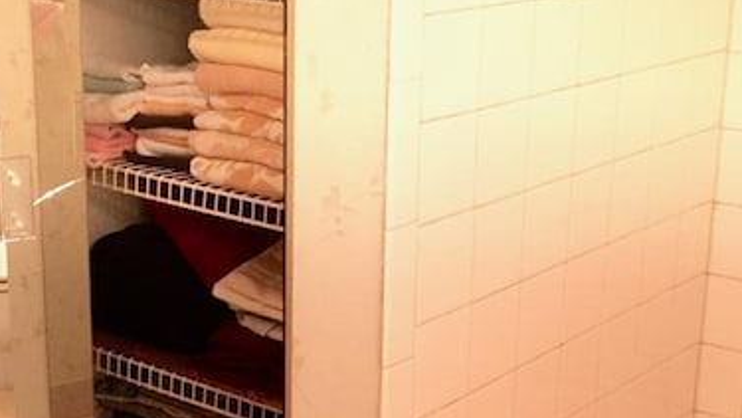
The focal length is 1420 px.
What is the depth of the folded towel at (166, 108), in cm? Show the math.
Edge pixels: (138, 111), (198, 110)
True span ≈ 9.2 cm
Span in the image = √((198 - 138)² + (111 - 110)²) = 60 px
Distance = focal length · true span / span in the image = 1420 · 9.2 / 60 = 217.7 cm
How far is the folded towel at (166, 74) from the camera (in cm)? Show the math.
Edge pixels: (139, 76), (194, 75)
True span ≈ 8.6 cm
Span in the image = √((194 - 139)² + (76 - 75)²) = 55 px
Distance = focal length · true span / span in the image = 1420 · 8.6 / 55 = 222.0 cm
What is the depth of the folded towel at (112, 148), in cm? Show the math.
Edge pixels: (84, 145), (133, 145)
True span ≈ 7.8 cm
Span in the image = 133 - 84 = 49 px
Distance = focal length · true span / span in the image = 1420 · 7.8 / 49 = 226.0 cm
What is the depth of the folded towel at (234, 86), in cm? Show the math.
Edge pixels: (195, 79), (284, 86)
True span ≈ 13.1 cm
Span in the image = √((284 - 195)² + (86 - 79)²) = 89 px
Distance = focal length · true span / span in the image = 1420 · 13.1 / 89 = 209.0 cm
